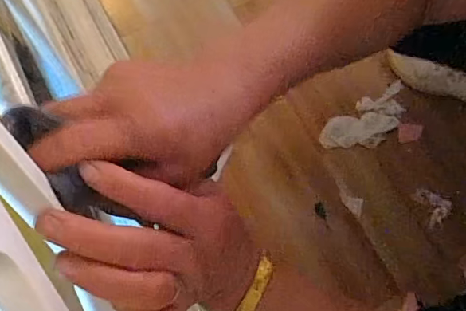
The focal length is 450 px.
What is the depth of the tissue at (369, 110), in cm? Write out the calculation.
Endpoints: (319, 143), (404, 87)
Actual span ≈ 17.3 cm
Span in pixels = sqrt((404 - 319)^2 + (143 - 87)^2) = 102 px
Distance from the camera = focal length * actual span / span in pixels = 450 * 17.3 / 102 = 76.3 cm
